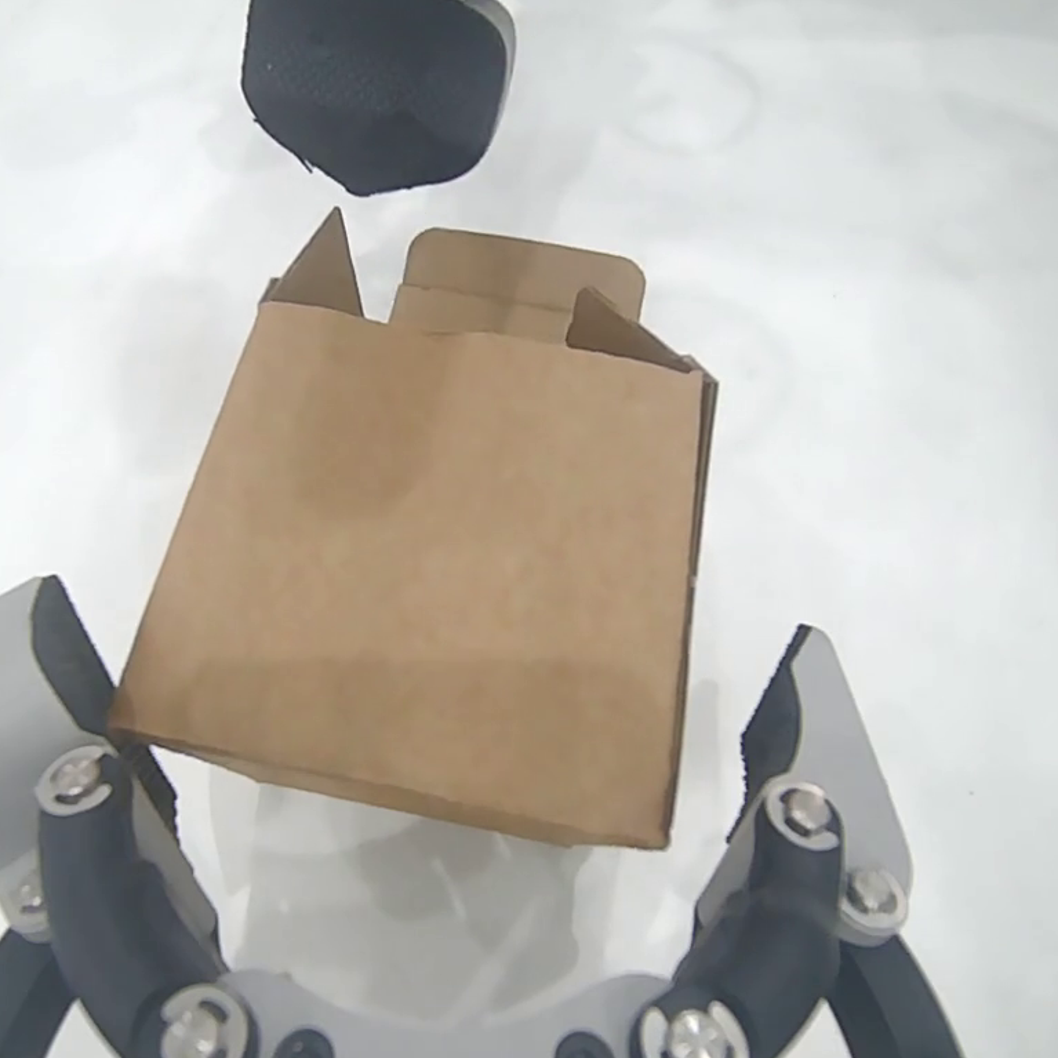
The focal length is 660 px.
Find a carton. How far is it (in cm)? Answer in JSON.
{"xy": [426, 585], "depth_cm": 9.8}
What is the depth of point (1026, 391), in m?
0.212
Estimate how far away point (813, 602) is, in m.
0.187
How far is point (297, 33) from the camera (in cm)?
13.9
